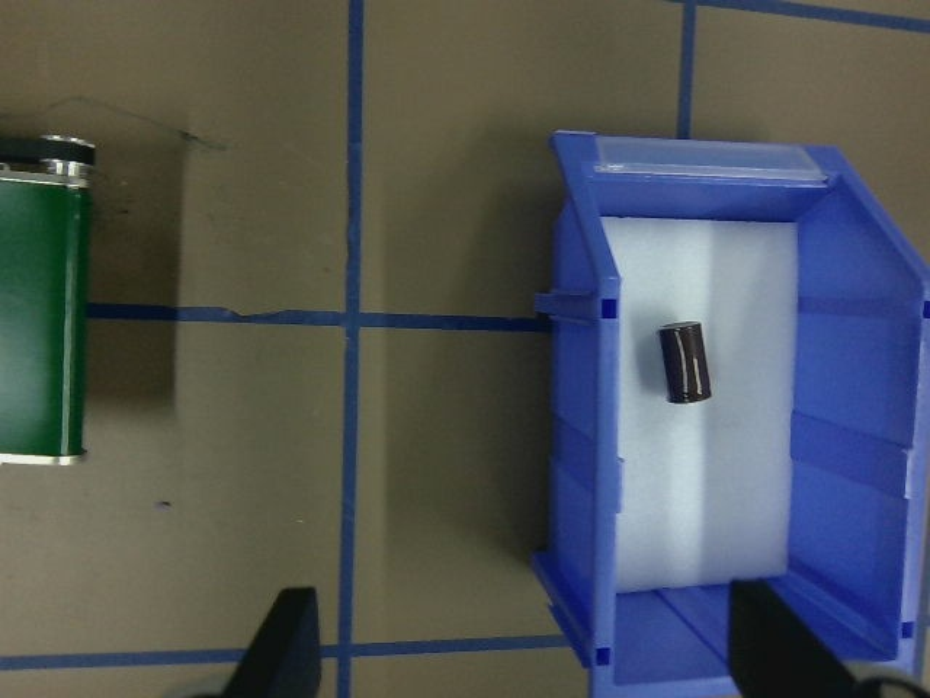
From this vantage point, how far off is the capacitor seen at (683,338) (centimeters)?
45.4

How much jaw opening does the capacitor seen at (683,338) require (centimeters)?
2.7

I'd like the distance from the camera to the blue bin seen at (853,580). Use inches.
17.4

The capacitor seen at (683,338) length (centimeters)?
5.5

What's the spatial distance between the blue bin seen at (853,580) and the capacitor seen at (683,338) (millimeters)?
195

